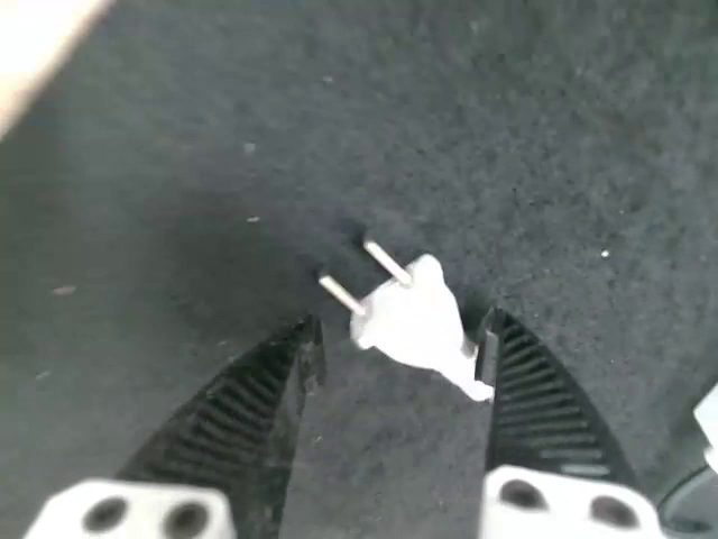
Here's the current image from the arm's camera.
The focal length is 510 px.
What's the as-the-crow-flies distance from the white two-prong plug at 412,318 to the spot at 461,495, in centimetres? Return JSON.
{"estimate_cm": 9.7}

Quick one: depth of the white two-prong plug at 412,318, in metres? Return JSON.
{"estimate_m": 0.124}

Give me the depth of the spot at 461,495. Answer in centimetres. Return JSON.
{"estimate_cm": 18.5}

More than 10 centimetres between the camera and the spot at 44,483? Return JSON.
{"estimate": true}

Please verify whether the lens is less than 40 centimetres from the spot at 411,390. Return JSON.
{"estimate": true}

